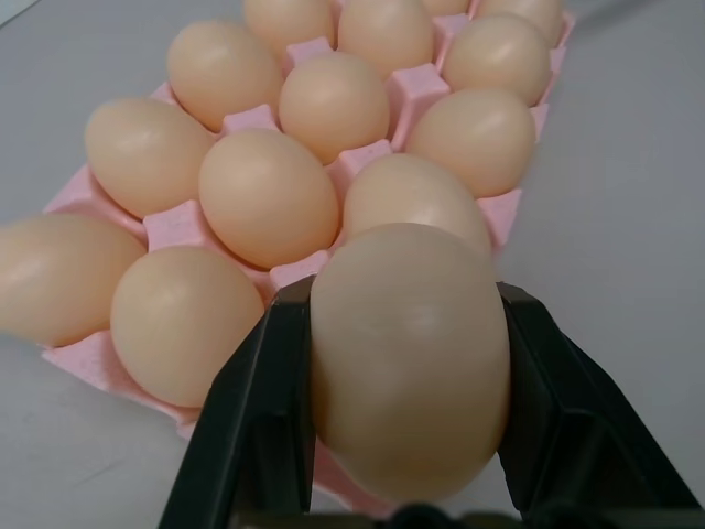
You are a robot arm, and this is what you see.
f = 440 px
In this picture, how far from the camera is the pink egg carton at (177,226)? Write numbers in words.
Thirteen centimetres
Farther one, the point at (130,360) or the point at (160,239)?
The point at (160,239)
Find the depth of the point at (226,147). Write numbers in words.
Twelve centimetres
